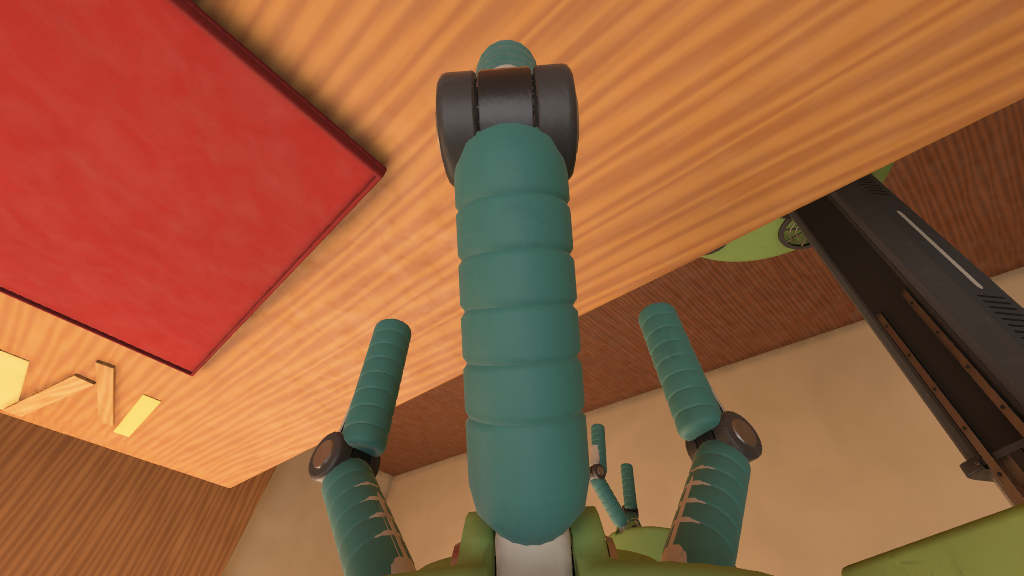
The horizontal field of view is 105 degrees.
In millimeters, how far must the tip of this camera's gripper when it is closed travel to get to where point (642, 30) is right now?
325

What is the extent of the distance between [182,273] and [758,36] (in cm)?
78.5

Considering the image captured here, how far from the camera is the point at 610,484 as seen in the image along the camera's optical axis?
186.6 cm

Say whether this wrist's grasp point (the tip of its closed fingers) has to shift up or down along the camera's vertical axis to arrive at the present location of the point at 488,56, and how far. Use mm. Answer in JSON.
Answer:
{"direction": "up", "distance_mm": 37}

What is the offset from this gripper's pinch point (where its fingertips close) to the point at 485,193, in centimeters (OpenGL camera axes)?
(-0.5, 0.1, 9.0)

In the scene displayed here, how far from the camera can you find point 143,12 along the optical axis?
36.0cm

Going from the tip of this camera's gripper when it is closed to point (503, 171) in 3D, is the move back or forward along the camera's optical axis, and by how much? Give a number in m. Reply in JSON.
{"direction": "back", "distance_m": 0.091}

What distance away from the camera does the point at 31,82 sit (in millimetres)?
415

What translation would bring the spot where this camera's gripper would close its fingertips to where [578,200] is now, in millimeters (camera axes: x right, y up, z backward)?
(76, 95, -338)

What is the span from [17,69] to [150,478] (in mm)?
2500

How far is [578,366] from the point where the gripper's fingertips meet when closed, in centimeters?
9.1

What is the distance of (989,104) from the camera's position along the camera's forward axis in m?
0.362

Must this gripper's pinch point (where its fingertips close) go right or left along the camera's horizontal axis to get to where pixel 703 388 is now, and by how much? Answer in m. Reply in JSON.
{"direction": "right", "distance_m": 0.055}

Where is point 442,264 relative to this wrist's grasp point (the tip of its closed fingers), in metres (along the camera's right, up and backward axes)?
(-0.101, 0.024, -0.430)

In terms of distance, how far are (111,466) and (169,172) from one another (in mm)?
2446

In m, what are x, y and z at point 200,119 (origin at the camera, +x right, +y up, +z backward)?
(-0.335, 0.181, -0.427)

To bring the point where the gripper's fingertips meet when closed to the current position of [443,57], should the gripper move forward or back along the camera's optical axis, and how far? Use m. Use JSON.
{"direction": "forward", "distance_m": 0.245}

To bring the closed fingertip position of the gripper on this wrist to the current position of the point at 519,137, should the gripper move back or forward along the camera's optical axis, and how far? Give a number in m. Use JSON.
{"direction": "back", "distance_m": 0.090}

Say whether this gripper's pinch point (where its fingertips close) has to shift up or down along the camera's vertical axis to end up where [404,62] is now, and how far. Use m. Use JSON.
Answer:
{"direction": "up", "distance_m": 0.209}

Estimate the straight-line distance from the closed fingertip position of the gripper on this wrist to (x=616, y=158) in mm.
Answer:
344
